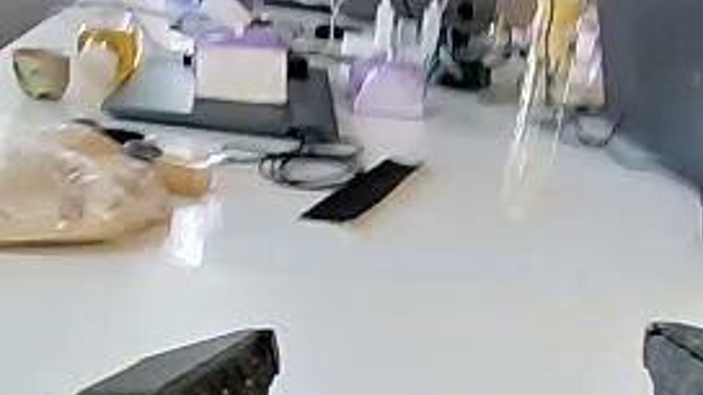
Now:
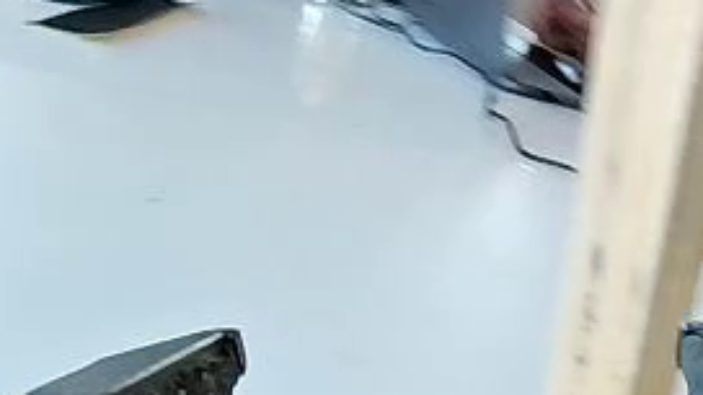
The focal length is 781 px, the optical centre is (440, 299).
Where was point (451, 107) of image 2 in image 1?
[666, 235]
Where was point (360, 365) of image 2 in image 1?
out of view
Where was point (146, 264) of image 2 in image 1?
out of view
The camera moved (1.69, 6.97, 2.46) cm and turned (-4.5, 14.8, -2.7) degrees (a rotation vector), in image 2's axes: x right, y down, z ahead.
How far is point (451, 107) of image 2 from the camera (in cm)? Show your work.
In image 1: (666, 235)
Lens distortion: small
Corrected for the turn = (666, 235) rotated by (4.5, -14.8, 2.7) degrees = (463, 182)
Disparity in y = 182 - 107 = 75 px
Pixels from centre = 182 - 299 = -117 px
Depth = (focal length * move down - pixels from centre * move ahead) / disparity = (781 * 6.97 - (-117) * 2.46) / 75 = (5443.57 - (-287.82)) / 75 = 5731.39 / 75 = 76.4 cm
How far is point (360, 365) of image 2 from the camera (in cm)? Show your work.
In image 1: out of view, so can't triangulate
Depth by eye ≈ 32.0 cm
